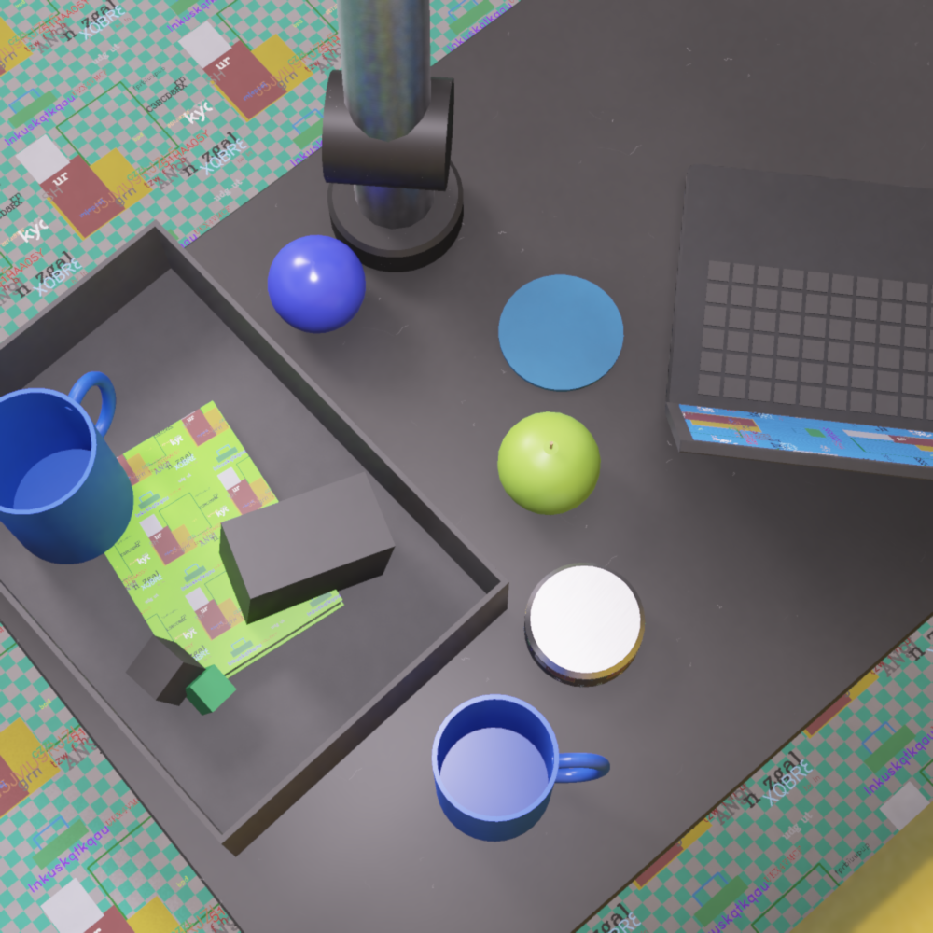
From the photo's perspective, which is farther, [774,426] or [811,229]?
[811,229]

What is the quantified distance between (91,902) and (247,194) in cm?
83.1

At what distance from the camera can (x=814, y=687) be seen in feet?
4.135

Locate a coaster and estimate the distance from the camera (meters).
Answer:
(561, 333), 1.346 meters

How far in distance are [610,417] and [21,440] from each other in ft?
1.420

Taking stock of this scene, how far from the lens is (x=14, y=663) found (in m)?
1.909

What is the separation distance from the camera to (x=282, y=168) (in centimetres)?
210.4

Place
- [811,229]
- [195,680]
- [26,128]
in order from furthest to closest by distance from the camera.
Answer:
[26,128]
[811,229]
[195,680]

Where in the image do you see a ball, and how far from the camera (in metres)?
[316, 284], 1.288 metres

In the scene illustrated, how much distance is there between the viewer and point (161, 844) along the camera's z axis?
6.053 ft

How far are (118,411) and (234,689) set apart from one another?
0.243m

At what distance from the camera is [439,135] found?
4.009 feet

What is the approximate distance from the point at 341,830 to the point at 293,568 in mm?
192

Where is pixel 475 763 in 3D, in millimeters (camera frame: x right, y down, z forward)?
(6, 209, 1240)

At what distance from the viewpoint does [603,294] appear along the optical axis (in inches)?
53.42

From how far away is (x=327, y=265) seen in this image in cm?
129.1

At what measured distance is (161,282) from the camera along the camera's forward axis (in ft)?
4.472

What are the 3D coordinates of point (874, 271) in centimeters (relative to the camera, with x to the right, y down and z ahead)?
(31.4, -15.0, 135.3)
